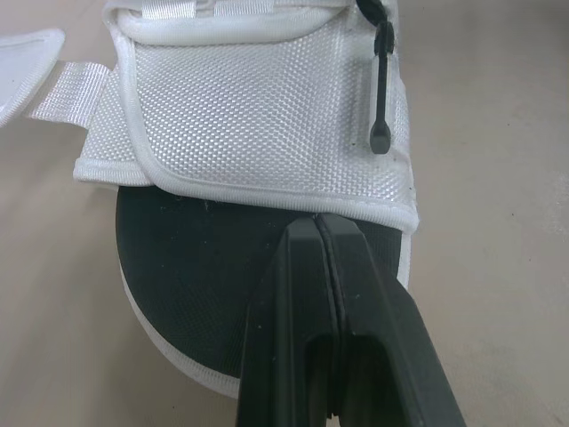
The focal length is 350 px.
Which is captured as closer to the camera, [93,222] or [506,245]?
[506,245]

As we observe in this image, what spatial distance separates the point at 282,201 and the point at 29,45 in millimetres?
120

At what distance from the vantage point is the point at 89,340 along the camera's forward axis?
4.42 inches

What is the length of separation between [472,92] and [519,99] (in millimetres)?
18

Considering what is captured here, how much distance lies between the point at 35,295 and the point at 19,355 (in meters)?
0.02

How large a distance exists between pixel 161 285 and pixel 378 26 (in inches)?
4.00

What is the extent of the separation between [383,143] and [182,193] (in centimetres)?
6.1

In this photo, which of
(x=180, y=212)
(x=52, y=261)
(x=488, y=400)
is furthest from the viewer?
(x=52, y=261)

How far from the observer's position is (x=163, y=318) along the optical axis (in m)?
0.10

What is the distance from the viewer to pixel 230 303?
94mm

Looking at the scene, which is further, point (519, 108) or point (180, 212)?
point (519, 108)

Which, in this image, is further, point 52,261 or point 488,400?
point 52,261

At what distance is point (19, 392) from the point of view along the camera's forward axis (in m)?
0.11

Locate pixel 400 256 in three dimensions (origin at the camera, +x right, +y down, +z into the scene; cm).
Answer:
(3.3, 1.2, 9.9)

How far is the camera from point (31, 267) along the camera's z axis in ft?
0.44

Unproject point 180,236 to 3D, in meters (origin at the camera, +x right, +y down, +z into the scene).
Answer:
(-0.032, 0.007, 0.106)

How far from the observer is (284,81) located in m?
0.11

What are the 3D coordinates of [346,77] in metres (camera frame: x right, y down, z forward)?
(0.019, -0.042, 0.111)

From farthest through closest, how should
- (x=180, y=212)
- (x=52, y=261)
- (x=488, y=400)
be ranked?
1. (x=52, y=261)
2. (x=180, y=212)
3. (x=488, y=400)

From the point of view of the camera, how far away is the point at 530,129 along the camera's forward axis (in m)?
0.14

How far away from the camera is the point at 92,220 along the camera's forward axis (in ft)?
0.47

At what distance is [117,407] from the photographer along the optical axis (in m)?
0.10

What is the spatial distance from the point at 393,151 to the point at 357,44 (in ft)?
0.13
